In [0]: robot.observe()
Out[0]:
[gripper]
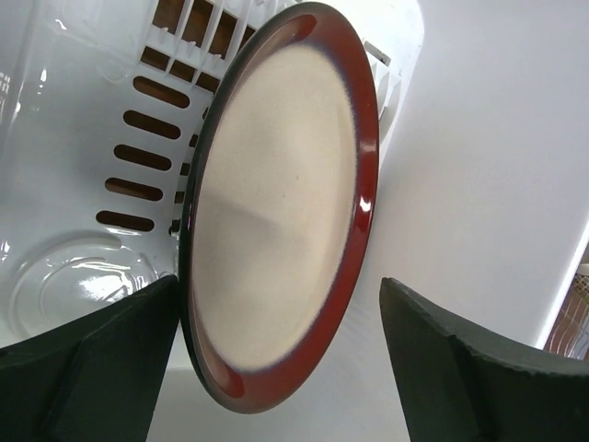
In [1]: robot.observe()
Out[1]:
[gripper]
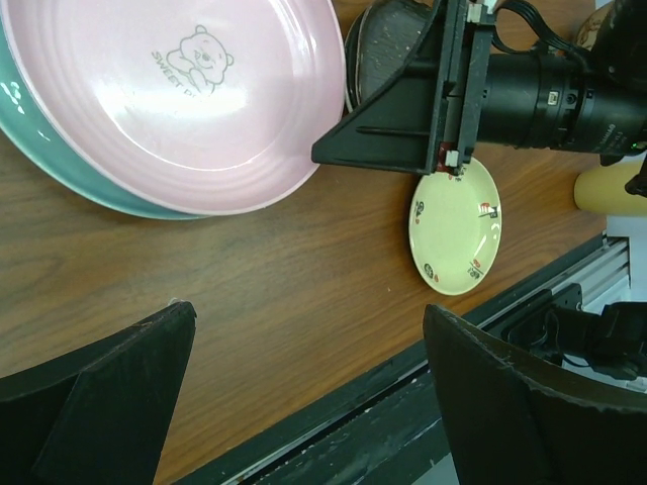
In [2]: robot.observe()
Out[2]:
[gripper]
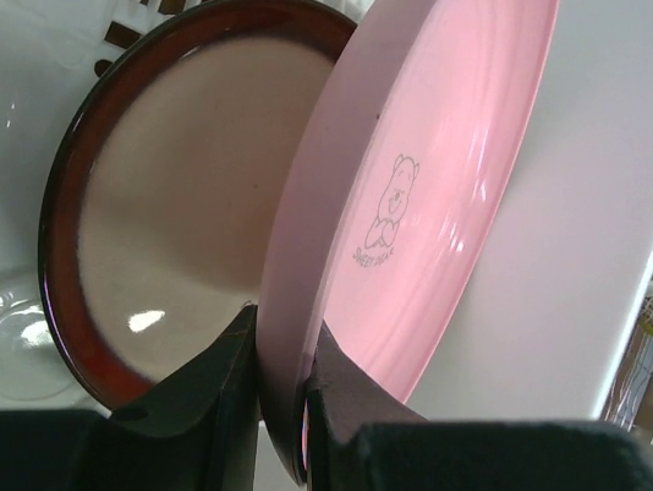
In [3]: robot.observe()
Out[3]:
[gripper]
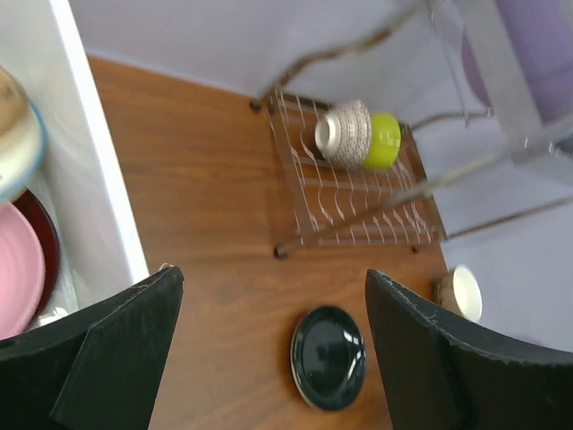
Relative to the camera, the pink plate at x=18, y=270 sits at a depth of 29 centimetres.
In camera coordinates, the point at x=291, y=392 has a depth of 48 centimetres.
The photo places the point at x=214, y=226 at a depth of 49 centimetres.
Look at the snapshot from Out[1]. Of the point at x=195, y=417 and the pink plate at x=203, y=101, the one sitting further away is the point at x=195, y=417.
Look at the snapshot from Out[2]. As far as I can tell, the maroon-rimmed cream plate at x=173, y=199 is 19 centimetres from the camera.
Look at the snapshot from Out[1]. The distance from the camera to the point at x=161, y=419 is 12 centimetres.
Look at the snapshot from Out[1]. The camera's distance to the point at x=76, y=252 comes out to 25 centimetres.
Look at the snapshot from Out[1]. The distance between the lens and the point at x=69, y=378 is 8 centimetres.
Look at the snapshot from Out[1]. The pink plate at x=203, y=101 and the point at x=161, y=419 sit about 20 centimetres from each other.
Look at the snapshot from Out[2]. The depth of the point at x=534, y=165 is 25 centimetres.
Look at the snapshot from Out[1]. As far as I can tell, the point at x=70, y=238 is 24 centimetres from the camera.
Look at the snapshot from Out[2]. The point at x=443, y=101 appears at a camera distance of 18 centimetres.
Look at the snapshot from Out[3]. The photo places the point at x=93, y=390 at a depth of 8 centimetres.
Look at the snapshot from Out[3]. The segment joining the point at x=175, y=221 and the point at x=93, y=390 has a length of 39 centimetres.
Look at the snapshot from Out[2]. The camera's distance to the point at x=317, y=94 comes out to 22 centimetres.
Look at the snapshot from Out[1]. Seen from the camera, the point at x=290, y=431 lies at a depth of 35 centimetres.
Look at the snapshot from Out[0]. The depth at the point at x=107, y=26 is 17 centimetres.
